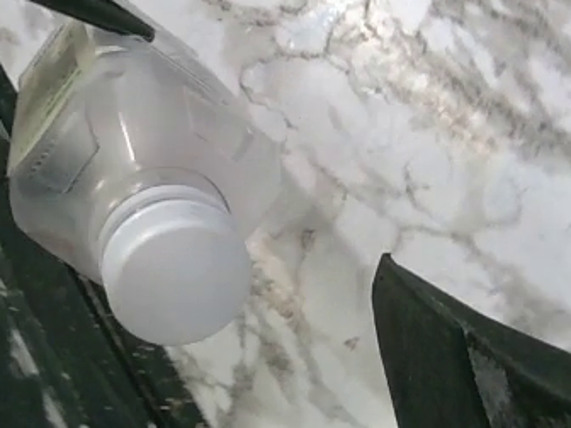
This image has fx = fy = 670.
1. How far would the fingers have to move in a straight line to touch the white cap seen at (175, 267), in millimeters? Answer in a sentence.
The white cap seen at (175, 267) is located 26 mm from the end effector's fingertips.
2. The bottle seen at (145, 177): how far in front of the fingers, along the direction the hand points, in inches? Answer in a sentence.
Along the gripper's pointing direction, the bottle seen at (145, 177) lies ahead of the fingertips by 1.9 in.
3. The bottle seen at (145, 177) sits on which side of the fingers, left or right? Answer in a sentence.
In the photo, the bottle seen at (145, 177) is found to the left of the gripper.
